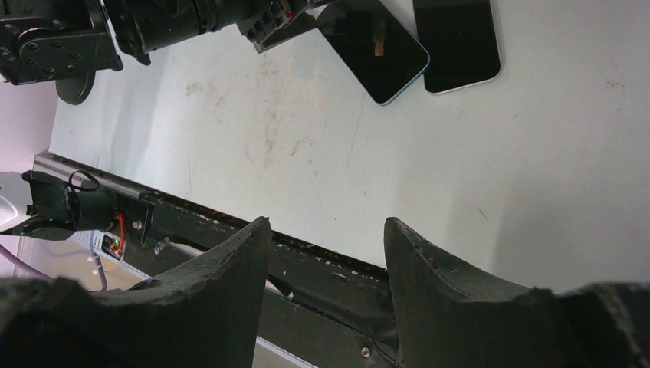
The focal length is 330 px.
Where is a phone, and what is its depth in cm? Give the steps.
Pixel: (385, 57)
Endpoints: (346, 64), (396, 19)
Size in the image = √((396 - 346)² + (64 - 19)²) = 67 px
True size ≈ 7.0 cm
Distance from the camera = focal length × true size / size in the image = 330 × 7.0 / 67 = 34.5 cm
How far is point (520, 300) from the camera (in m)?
0.04
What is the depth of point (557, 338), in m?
0.04
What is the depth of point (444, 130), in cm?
32.7
